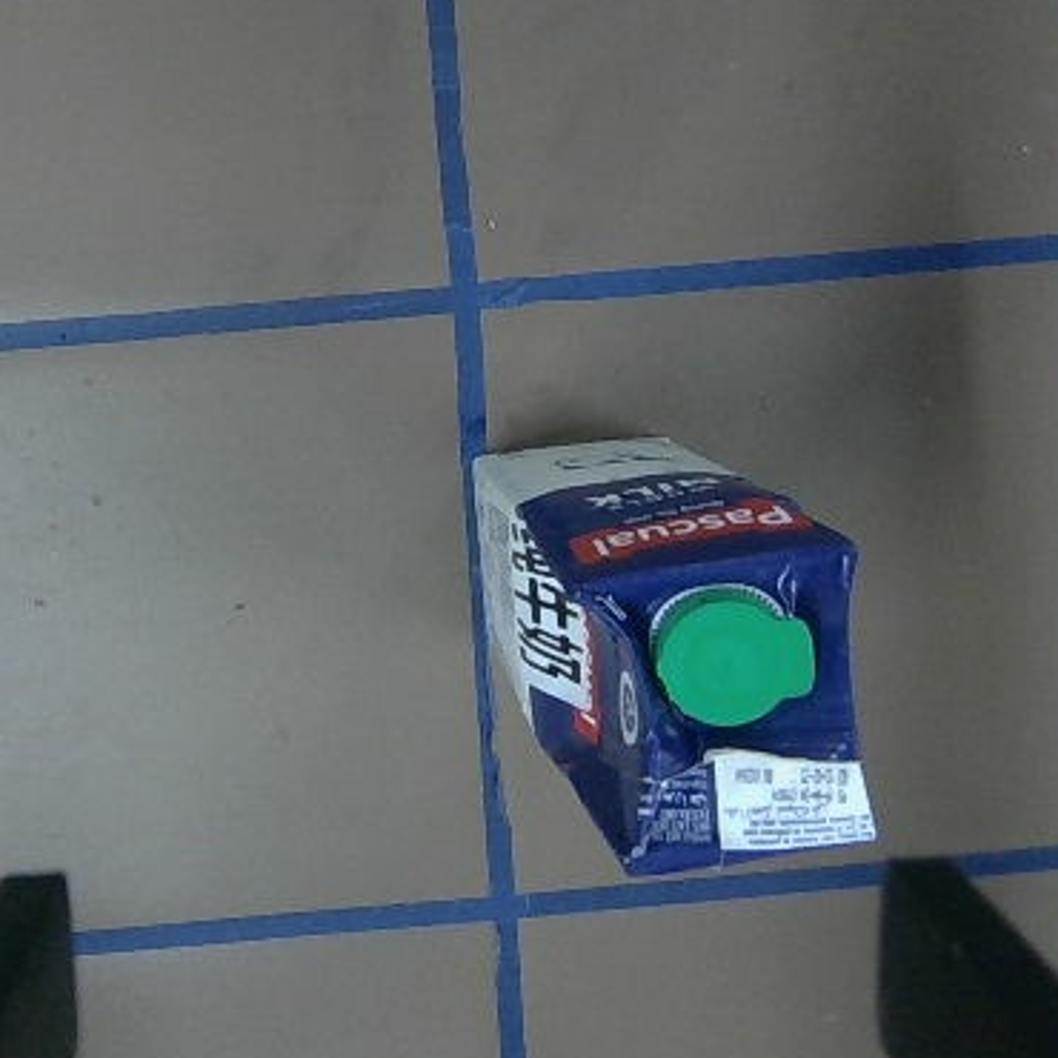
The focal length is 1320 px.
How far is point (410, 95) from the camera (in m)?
0.484
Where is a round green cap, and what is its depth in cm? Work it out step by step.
Pixel: (736, 656)
Edges: (663, 684), (796, 618)
Size in pixels = √((796 − 663)² + (684 − 618)²) = 148 px
Real size ≈ 3.4 cm
Distance = focal length × real size ÷ size in pixels = 1320 × 3.4 ÷ 148 = 30.3 cm
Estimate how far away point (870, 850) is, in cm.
52.5
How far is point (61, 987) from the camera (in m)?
0.139
